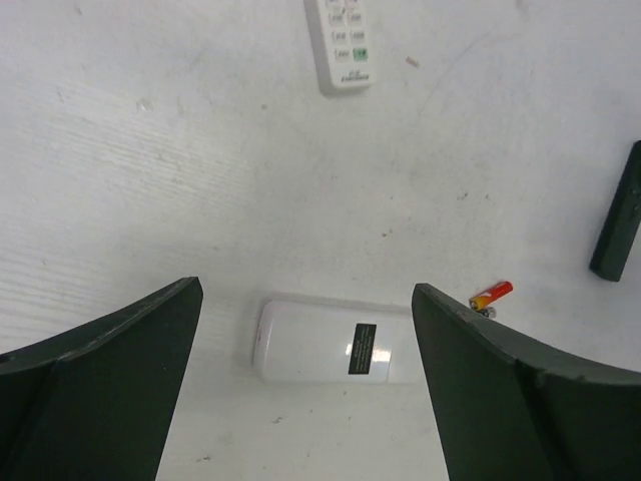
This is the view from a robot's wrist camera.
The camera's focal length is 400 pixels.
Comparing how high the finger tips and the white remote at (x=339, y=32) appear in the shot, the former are lower.
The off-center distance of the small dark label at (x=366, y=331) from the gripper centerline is 38 mm to the right.
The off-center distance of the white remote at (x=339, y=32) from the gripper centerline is 15 mm to the right.
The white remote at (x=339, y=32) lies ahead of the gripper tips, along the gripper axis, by 180 mm.
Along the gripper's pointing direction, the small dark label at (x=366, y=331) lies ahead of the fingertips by 48 mm.
